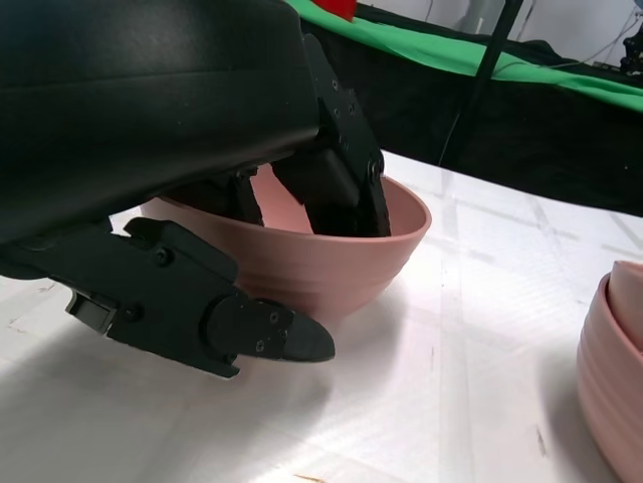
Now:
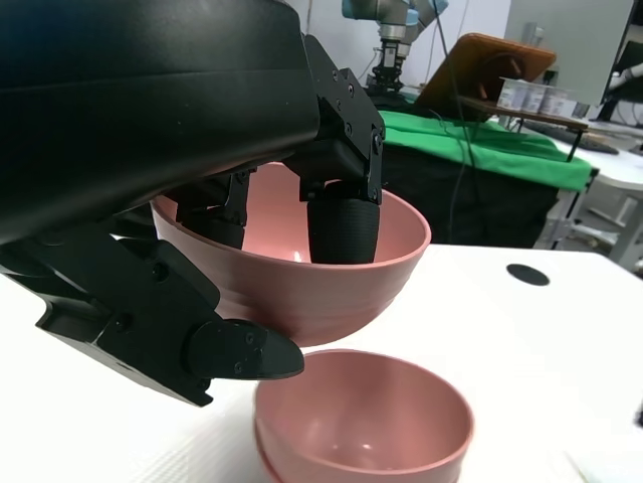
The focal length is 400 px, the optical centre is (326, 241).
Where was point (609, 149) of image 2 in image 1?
out of view
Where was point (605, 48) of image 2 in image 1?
out of view
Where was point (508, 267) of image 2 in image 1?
out of view
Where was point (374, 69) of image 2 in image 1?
[627, 40]
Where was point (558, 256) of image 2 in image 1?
out of view
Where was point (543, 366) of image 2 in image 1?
out of view
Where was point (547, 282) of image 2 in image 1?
out of view
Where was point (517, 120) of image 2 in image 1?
out of view
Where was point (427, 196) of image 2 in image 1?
out of view
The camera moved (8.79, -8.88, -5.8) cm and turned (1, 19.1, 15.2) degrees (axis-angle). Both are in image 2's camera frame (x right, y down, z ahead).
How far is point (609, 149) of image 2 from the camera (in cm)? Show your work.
Match in image 1: out of view, so can't triangulate
Estimated depth ≈ 137.8 cm
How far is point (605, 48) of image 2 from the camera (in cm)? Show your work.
Match in image 1: out of view, so can't triangulate
Estimated depth ≈ 114.0 cm
